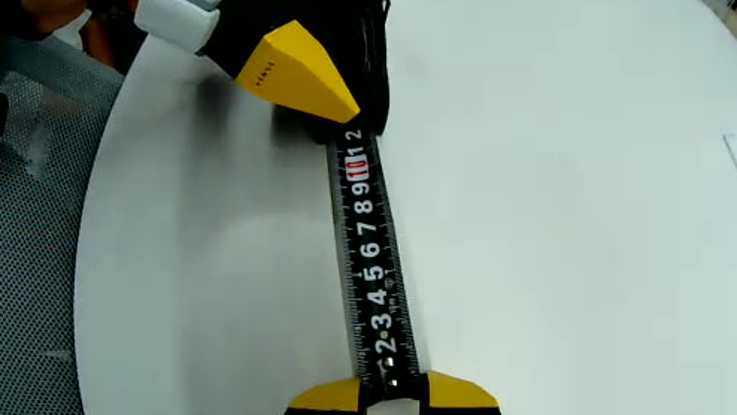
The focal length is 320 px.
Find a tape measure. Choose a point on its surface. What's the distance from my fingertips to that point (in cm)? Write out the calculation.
Where the fingertips would meet: at (403, 360), depth: about 12.5 cm
Tape measure: at (376, 302), depth: about 11.4 cm
Forward = object depth - fingertip depth = 11.4 - 12.5 = -1.1 cm
Right of the fingertips: about -1.0 cm
Down from the fingertips: about -3.0 cm
Straight-line distance = sqrt(forward^2 + right^2 + down^2) = sqrt((-1.1)^2 + (-1.0)^2 + (-3.0)^2) = 3.3 cm
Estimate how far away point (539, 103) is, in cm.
17.0
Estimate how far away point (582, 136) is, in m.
0.163
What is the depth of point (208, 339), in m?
0.126
